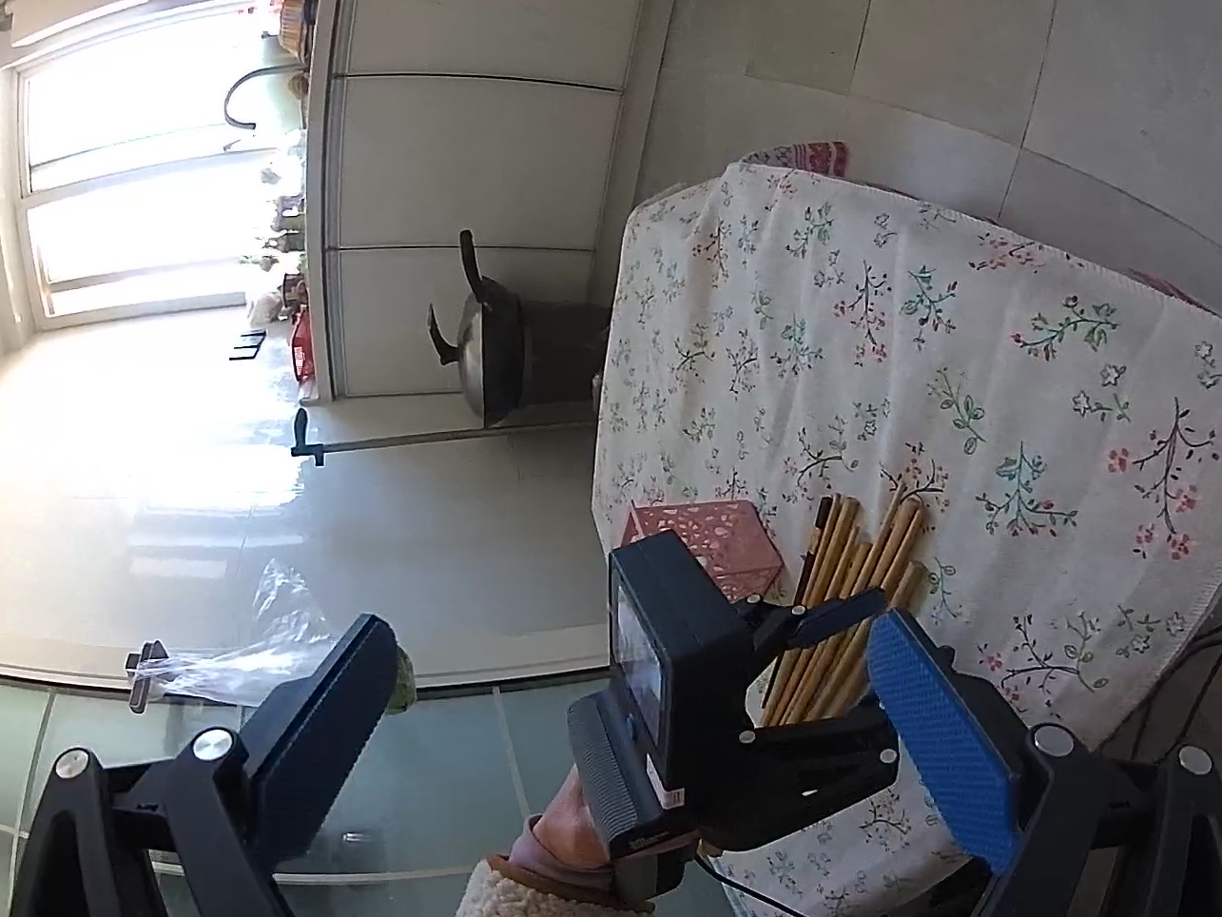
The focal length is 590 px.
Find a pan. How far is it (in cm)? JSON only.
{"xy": [491, 350], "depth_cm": 111.2}
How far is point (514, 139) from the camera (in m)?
1.131
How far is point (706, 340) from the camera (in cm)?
51.0
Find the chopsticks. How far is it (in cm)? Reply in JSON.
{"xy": [872, 561], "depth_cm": 31.9}
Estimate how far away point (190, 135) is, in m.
1.271
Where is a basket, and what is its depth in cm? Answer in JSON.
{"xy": [719, 544], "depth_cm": 41.8}
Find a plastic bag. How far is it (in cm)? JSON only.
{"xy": [263, 636], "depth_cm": 57.3}
